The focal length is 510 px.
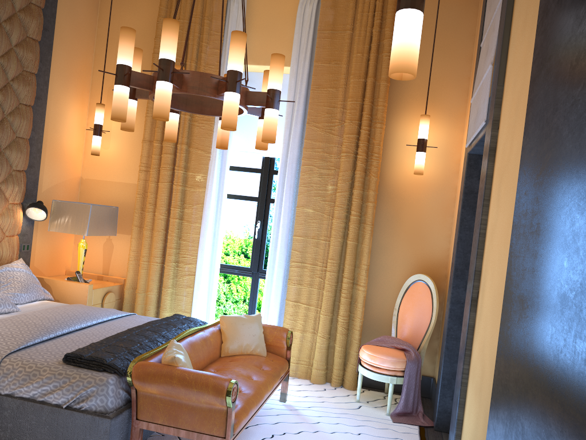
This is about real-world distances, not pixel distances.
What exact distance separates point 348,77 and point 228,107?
7.56ft

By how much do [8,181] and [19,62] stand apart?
103 centimetres

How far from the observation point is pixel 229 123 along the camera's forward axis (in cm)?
277

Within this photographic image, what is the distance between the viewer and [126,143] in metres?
5.39

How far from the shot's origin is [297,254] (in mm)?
4849

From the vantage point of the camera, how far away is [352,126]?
4.67 metres

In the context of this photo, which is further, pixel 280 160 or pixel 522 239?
pixel 280 160

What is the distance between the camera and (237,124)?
17.6ft

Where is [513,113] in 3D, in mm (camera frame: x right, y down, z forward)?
(1077, -573, 2476)

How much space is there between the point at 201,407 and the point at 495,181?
2008 mm

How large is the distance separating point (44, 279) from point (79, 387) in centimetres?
240

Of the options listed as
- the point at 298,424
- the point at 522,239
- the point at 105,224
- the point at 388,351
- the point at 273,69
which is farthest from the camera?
the point at 105,224

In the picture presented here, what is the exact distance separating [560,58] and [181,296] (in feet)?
15.1

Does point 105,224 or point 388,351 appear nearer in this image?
point 388,351

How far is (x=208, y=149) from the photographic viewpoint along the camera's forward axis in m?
5.04

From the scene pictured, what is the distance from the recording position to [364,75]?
467cm

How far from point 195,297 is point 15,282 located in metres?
1.59

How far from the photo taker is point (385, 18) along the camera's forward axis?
184 inches

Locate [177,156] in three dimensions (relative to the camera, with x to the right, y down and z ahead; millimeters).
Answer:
(-1155, -742, 5055)

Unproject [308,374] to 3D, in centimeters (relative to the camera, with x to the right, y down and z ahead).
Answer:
(14, 137, 482)

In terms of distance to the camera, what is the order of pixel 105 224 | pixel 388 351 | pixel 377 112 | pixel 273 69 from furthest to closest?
pixel 105 224 > pixel 377 112 > pixel 388 351 > pixel 273 69

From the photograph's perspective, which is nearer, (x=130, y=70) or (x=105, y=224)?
(x=130, y=70)

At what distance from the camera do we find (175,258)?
16.7 feet
